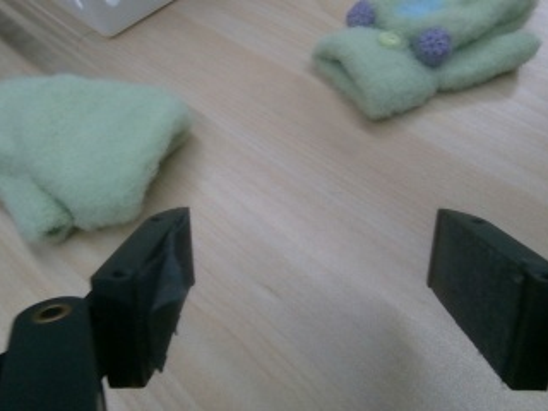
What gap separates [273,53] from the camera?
208 millimetres

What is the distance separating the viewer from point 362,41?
177 millimetres

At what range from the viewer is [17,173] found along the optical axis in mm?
156

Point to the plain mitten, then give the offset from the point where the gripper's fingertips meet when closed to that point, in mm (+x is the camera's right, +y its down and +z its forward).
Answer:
(60, 146), offset (-98, -31, 41)

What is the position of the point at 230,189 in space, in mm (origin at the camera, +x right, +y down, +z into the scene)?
(-19, -7, 164)

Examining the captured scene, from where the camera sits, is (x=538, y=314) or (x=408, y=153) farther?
(x=408, y=153)

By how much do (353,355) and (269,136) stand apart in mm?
103

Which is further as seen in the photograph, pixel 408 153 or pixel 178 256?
pixel 408 153

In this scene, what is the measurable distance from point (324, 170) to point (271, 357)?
0.081m

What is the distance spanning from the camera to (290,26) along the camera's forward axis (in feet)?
0.720

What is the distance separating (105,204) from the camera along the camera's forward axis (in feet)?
0.463

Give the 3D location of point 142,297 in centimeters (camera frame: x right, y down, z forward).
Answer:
(-2.4, 1.7, 6.7)

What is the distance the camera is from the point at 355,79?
0.172m

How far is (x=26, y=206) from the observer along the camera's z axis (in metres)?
0.152

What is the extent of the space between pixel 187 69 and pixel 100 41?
0.220ft

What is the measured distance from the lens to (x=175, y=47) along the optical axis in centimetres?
21.9

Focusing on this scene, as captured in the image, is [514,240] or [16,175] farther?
[16,175]

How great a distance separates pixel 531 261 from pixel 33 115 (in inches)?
7.20
